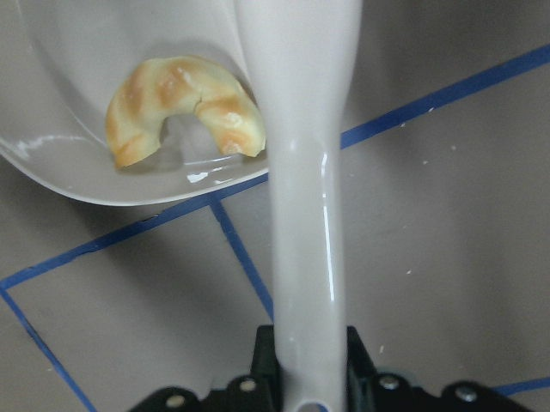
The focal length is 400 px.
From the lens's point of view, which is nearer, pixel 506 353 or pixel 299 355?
pixel 299 355

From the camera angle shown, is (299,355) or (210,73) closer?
(299,355)

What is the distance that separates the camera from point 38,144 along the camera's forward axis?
0.255 meters

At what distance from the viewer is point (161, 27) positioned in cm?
25.4

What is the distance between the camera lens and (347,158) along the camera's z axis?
26.4 centimetres

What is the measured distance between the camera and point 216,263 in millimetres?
315

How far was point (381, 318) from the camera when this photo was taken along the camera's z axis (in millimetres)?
308

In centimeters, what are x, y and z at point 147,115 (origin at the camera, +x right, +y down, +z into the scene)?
(-8.2, -5.8, 25.3)

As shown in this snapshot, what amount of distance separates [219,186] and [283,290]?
13.2 centimetres

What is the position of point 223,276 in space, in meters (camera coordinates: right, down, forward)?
(-0.042, 0.055, 0.318)

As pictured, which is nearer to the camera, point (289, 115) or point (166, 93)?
point (289, 115)

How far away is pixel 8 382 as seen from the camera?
0.421 m

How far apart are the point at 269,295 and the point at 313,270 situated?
20.2 cm

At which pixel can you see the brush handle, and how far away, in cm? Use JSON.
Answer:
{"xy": [300, 215], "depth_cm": 12.2}

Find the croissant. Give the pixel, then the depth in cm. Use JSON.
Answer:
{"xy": [186, 99], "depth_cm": 24.3}

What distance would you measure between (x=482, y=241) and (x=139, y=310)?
0.279 metres

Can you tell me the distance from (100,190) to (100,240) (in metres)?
0.090

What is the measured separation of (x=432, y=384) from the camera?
0.324 metres

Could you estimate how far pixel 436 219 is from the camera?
270 mm
